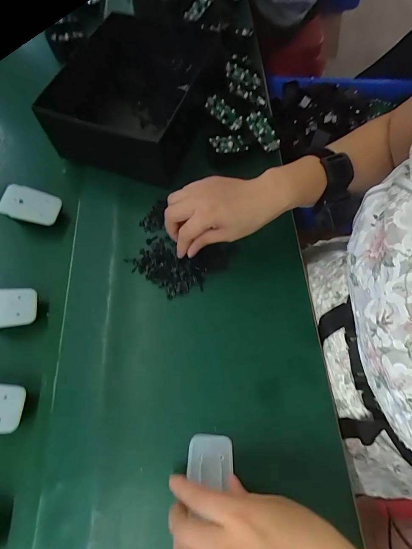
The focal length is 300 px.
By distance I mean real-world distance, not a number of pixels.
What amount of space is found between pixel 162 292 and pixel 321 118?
0.612 metres

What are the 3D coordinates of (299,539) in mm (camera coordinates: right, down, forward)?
(65, 184, 210)

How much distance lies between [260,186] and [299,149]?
479 mm

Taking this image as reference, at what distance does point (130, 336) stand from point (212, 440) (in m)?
0.147

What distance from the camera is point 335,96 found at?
719mm

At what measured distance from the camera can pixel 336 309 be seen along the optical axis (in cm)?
33.9

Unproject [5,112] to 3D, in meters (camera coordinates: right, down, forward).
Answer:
(-0.664, -0.537, 1.000)

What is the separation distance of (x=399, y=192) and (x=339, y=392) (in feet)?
0.699

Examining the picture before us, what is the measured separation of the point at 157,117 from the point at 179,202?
22.5cm

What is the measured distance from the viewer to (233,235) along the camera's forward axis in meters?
0.336

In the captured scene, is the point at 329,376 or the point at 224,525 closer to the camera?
the point at 224,525

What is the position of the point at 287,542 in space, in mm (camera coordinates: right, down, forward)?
(56, 186, 209)

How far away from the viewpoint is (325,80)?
739 mm

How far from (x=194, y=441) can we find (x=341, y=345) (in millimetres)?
182

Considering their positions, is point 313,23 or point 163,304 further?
point 313,23

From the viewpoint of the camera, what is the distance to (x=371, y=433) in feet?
0.981

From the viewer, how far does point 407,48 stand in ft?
2.438

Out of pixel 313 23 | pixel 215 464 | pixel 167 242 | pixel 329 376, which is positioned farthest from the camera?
pixel 313 23

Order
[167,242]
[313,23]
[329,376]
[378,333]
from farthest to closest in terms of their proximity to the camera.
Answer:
[313,23], [167,242], [329,376], [378,333]

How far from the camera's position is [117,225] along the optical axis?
40.1 cm

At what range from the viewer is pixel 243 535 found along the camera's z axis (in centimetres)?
21.7

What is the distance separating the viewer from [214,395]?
1.146 feet
